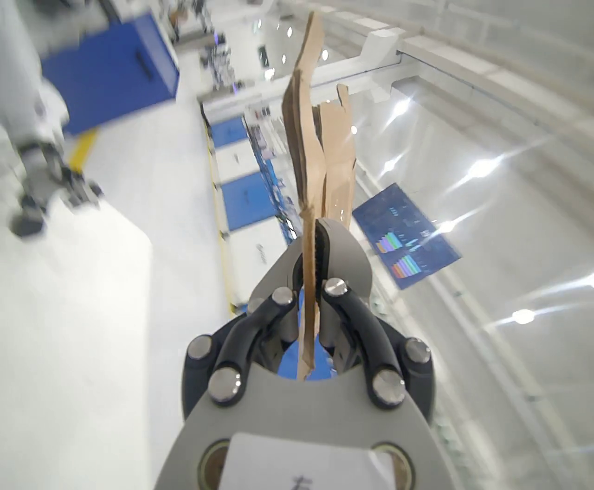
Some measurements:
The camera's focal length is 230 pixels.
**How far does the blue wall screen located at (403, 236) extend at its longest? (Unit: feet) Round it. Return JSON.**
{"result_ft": 6}

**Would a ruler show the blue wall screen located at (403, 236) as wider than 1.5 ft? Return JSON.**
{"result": true}

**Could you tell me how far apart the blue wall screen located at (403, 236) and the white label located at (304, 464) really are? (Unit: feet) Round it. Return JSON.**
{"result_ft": 15}

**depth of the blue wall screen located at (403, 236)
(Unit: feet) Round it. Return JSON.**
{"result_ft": 14}

